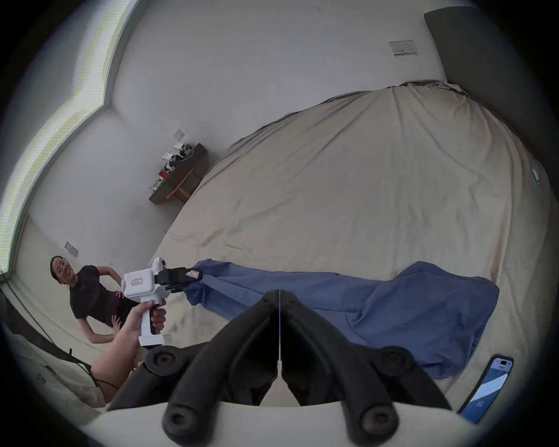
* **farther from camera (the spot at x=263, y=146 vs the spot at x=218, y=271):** the spot at x=263, y=146
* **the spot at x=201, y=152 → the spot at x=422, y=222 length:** 191.7 cm
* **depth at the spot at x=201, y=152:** 157.9 cm
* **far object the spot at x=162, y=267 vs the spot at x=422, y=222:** the spot at x=162, y=267
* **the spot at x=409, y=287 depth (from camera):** 18.6 cm
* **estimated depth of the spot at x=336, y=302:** 23.6 cm
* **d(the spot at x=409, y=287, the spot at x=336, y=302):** 12.0 cm
